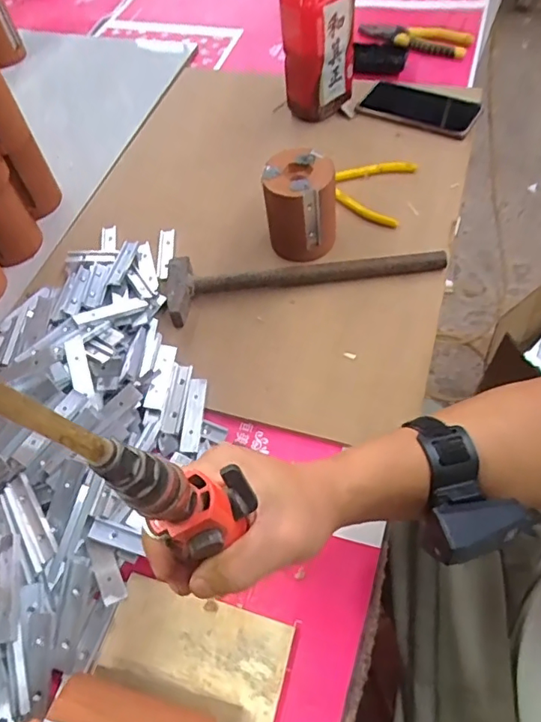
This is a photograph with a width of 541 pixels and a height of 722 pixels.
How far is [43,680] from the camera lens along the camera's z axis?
0.406 meters

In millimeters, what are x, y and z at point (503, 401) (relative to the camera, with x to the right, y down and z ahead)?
(180, 32, 408)

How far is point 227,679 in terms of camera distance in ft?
1.319

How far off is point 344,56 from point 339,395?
0.460m

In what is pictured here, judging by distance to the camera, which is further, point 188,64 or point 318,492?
point 188,64

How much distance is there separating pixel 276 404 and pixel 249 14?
74.1 centimetres

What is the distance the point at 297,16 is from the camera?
636 millimetres

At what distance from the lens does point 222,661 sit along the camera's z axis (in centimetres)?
40.9

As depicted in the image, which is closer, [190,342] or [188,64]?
[190,342]

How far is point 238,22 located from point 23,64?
0.374 meters

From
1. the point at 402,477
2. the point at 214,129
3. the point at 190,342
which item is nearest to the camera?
the point at 402,477

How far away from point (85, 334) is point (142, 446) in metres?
0.135

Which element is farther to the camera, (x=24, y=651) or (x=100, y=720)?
(x=24, y=651)

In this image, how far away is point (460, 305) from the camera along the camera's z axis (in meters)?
1.332

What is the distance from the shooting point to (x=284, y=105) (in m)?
0.745

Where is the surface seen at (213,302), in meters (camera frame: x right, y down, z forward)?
(-0.064, -0.065, 0.591)

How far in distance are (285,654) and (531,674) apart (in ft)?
0.614

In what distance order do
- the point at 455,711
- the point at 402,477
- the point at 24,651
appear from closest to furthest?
the point at 402,477, the point at 24,651, the point at 455,711

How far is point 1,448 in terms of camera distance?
46.3 cm

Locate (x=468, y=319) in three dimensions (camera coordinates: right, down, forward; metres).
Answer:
(0.496, -0.104, 1.320)

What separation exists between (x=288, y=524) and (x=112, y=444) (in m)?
0.140

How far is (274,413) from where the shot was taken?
1.685 ft

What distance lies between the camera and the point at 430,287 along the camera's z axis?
0.576 metres
